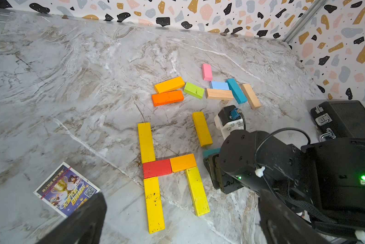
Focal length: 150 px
[INFO] the printed card @ (67, 190) L/R of the gripper: left
[INFO] remaining gripper advance to the printed card @ (67, 190) (centimeters): 12.6
